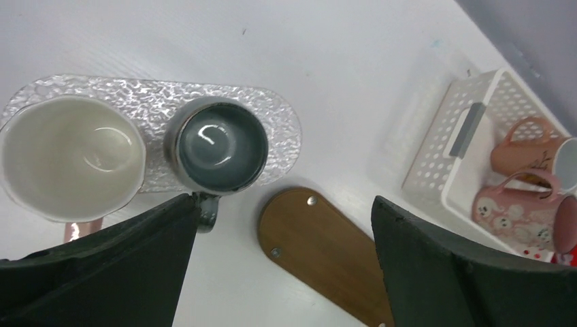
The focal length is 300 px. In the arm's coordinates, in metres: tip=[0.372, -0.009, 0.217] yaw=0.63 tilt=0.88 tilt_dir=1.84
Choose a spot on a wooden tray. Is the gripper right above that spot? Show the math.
Wooden tray: pixel (311, 240)
Going straight down, the gripper lands at: (224, 168)
Gap right in the image ≈ 0.106 m
Gap up in the image ≈ -0.094 m
Image right, in the arm's axes = (cos(yaw), sin(yaw)) = (cos(0.63), sin(0.63)) = (0.808, 0.589)
Image up, in the arm's axes = (-sin(yaw), cos(yaw)) = (-0.589, 0.808)
Move = gap right × image right + gap up × image up = 0.106 × (0.808, 0.589) + (-0.094) × (-0.589, 0.808) = (0.141, -0.014) m
New position = tip + move = (0.372, -0.009) + (0.141, -0.014) = (0.513, -0.023) m
Length of the move = √(0.141² + (-0.014)²) = 0.142 m
Lined up (within 0.02 m)? 0.142 ≥ 0.02, so no
